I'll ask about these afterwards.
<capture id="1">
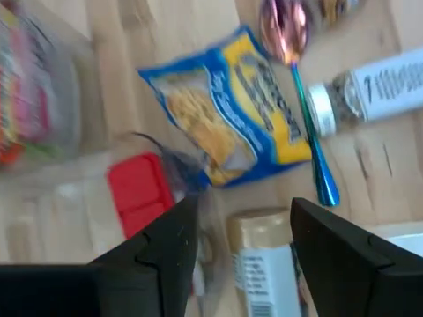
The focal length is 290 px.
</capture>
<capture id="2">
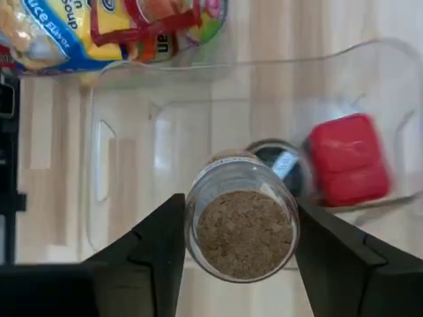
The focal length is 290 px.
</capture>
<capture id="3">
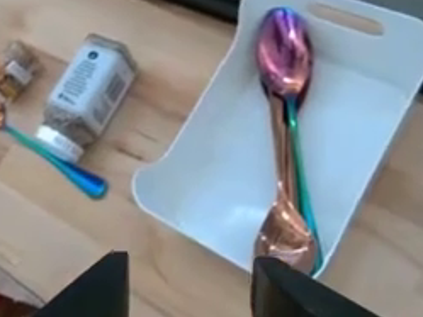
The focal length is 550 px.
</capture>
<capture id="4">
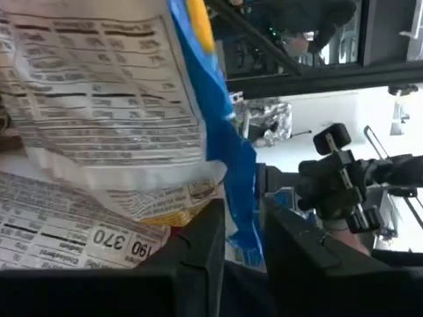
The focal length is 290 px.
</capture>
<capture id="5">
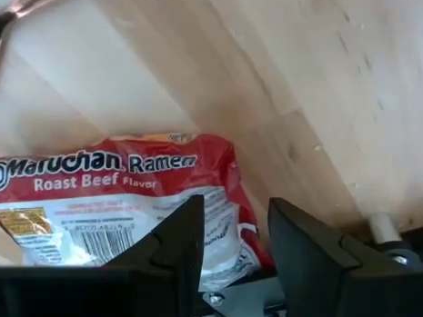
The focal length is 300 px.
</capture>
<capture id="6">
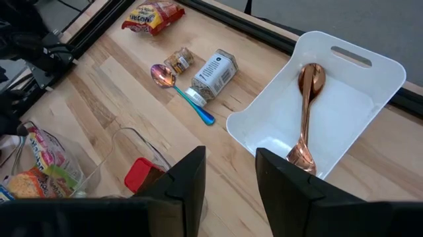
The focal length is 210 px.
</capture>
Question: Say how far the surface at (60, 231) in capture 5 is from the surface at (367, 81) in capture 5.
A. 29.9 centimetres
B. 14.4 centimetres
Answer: B. 14.4 centimetres

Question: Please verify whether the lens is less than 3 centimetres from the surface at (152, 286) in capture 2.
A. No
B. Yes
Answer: A. No

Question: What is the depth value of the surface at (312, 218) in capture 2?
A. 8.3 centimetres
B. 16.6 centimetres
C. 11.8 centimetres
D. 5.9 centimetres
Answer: A. 8.3 centimetres

